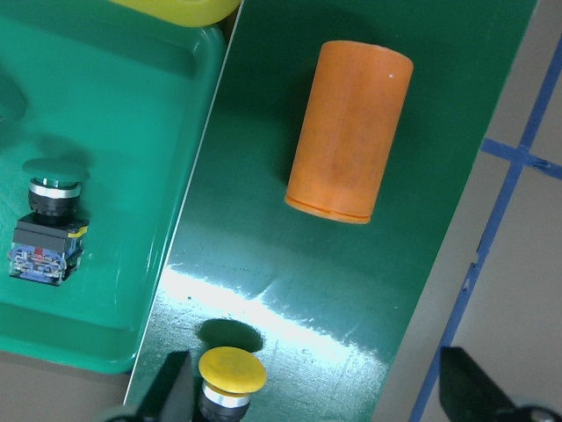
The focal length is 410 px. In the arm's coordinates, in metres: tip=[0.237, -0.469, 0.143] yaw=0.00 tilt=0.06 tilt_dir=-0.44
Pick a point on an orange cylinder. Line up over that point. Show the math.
Orange cylinder: at (362, 79)
Spot straight below the gripper: (295, 292)
Error right in the image ≈ 0.027 m
Error up in the image ≈ 0.111 m
Image right, in the arm's axes = (cos(yaw), sin(yaw)) = (cos(0.00), sin(0.00)) = (1.000, 0.000)
Image up, in the arm's axes = (-sin(yaw), cos(yaw)) = (0.000, 1.000)
Move = error right × image right + error up × image up = 0.027 × (1.000, 0.000) + 0.111 × (0.000, 1.000) = (0.027, 0.111) m
Target = tip + move = (0.237, -0.469) + (0.027, 0.111) = (0.264, -0.358) m
Length of the move = √(0.027² + 0.111²) = 0.114 m
Lined up before moving (within 0.02 m)? 0.114 ≥ 0.02, so no
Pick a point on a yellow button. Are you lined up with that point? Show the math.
Yellow button: at (233, 369)
Spot straight below the gripper: (295, 292)
Error right in the image ≈ -0.037 m
Error up in the image ≈ -0.038 m
Image right, in the arm's axes = (cos(yaw), sin(yaw)) = (cos(0.00), sin(0.00)) = (1.000, 0.000)
Image up, in the arm's axes = (-sin(yaw), cos(yaw)) = (0.000, 1.000)
Move = error right × image right + error up × image up = -0.037 × (1.000, 0.000) + (-0.038) × (0.000, 1.000) = (-0.037, -0.038) m
Target = tip + move = (0.237, -0.469) + (-0.037, -0.038) = (0.200, -0.507) m
Length of the move = √((-0.037)² + (-0.038)²) = 0.053 m
Lined up (within 0.02 m)? 0.053 ≥ 0.02, so no
